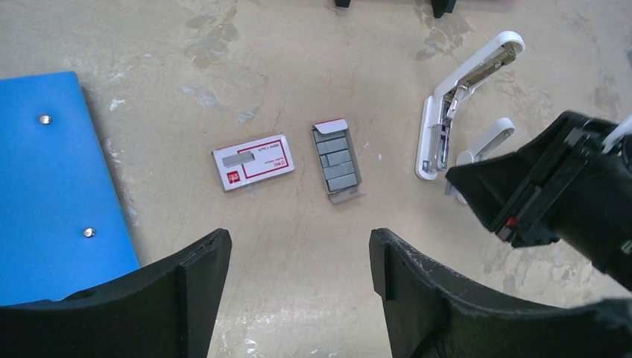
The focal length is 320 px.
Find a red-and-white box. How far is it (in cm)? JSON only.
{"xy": [256, 160], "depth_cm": 29.3}
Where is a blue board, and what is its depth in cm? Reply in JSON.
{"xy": [58, 194], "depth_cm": 22.9}
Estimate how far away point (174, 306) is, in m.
0.09
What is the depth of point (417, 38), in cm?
40.4
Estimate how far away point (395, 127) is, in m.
0.38
